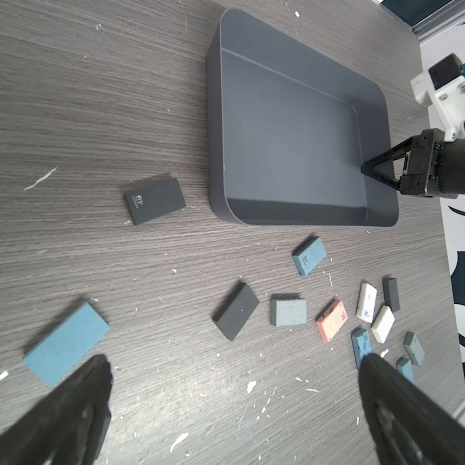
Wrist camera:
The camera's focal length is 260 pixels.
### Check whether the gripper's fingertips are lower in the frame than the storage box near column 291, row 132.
yes

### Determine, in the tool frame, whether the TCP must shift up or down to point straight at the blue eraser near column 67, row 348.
down

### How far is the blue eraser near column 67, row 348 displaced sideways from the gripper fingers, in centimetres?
left 10.7 cm

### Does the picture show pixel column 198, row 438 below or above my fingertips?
below

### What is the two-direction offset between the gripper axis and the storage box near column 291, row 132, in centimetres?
right 7.5 cm and up 3.8 cm

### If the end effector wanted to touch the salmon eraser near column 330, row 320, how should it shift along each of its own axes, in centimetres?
right 12.1 cm, down 15.0 cm and forward 16.7 cm

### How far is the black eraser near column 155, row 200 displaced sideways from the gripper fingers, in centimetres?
left 6.1 cm

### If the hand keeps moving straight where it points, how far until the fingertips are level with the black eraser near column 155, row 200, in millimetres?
135 mm

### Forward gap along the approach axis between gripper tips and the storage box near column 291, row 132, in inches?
10.5 in

